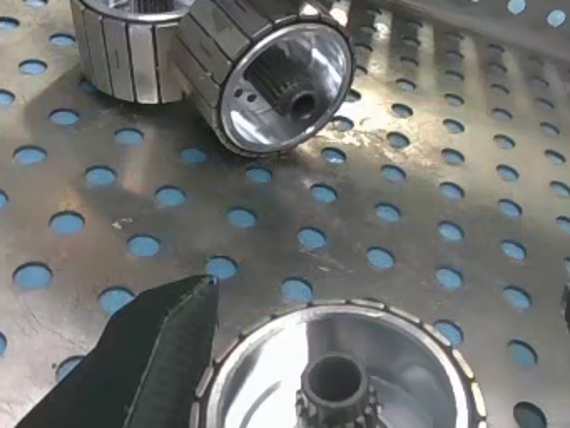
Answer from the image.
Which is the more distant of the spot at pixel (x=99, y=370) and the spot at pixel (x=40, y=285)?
The spot at pixel (x=40, y=285)
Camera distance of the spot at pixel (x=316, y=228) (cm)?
Approximately 15.2 centimeters
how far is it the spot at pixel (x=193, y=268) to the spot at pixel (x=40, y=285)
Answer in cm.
Approximately 2.9 centimeters
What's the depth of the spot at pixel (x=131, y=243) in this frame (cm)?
Approximately 14.0 centimeters
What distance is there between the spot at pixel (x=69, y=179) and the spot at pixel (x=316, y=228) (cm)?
Approximately 5.7 centimeters
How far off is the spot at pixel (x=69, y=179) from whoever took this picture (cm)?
Approximately 15.0 centimeters
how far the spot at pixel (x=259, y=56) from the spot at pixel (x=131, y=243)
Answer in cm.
Approximately 5.3 centimeters
